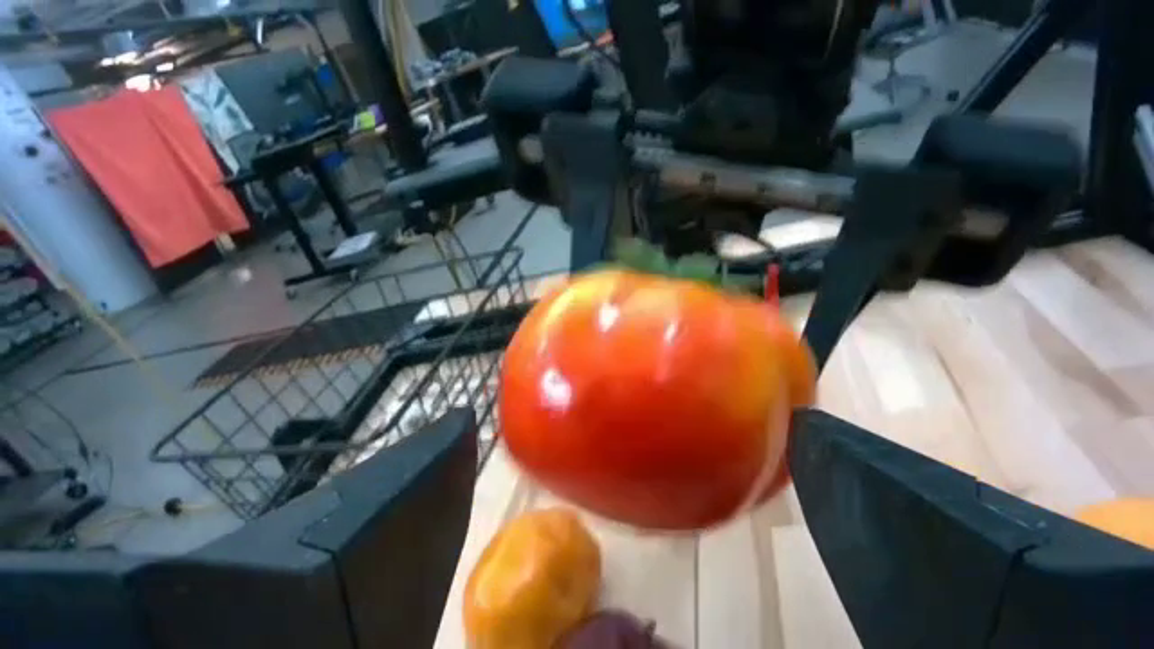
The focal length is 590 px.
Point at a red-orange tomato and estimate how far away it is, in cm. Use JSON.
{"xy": [659, 375], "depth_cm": 11.7}
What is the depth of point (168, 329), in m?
4.43
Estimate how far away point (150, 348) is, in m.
4.12
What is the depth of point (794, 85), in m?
0.18
